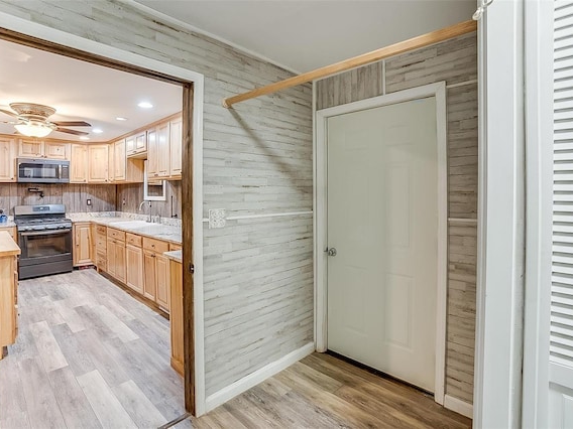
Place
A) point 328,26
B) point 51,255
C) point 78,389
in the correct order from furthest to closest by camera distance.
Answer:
1. point 51,255
2. point 78,389
3. point 328,26

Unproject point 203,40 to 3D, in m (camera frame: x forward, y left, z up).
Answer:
(1.92, 0.52, 1.08)

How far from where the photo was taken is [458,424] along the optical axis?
6.29 ft

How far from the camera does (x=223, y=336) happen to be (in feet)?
6.92

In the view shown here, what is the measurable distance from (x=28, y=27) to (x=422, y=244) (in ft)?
8.02

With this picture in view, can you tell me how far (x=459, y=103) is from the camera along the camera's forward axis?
196 cm

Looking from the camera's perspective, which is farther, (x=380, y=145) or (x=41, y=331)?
(x=41, y=331)

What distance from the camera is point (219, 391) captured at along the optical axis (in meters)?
2.09

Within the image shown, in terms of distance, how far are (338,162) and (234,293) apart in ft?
4.45

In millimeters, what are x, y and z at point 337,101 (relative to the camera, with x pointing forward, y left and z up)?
(2576, -419, 938)

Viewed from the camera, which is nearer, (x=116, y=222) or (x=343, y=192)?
(x=343, y=192)

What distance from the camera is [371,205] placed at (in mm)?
2434

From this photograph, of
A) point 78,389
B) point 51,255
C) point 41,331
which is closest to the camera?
point 78,389

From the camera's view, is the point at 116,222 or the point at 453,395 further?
the point at 116,222

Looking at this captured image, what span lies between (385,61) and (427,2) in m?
0.61

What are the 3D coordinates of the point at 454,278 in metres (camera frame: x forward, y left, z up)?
(2.02, -1.08, -0.41)

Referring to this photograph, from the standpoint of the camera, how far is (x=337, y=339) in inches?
107

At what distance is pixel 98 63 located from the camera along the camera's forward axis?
158 cm

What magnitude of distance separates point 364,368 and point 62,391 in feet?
7.45

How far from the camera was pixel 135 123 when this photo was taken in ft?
13.9

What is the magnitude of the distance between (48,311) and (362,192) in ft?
12.6

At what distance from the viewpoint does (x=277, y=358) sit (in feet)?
8.20

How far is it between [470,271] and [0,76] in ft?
12.7
